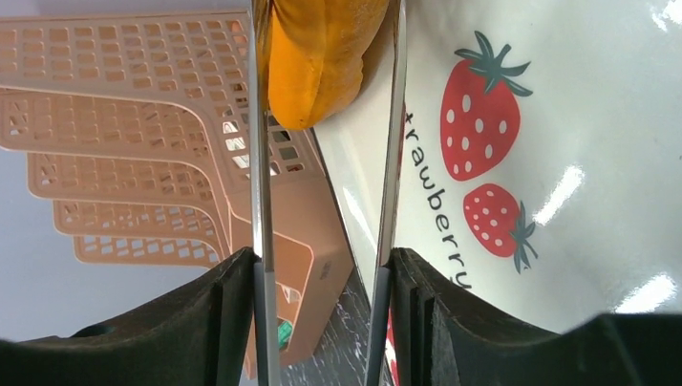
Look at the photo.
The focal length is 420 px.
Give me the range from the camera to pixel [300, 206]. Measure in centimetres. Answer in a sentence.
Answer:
The depth is 32.5 centimetres.
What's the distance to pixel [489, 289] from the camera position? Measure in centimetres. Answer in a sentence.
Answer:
Its depth is about 18.9 centimetres.
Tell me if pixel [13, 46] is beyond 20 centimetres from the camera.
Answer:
Yes.
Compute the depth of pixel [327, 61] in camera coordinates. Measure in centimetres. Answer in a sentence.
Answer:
The camera is 19.6 centimetres from pixel [327, 61].
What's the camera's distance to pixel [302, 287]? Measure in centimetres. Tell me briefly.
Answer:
Close to 36.8 centimetres.
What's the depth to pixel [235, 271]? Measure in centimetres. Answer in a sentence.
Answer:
It's 11.5 centimetres away.
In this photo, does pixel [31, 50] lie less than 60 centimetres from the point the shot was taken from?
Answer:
Yes.
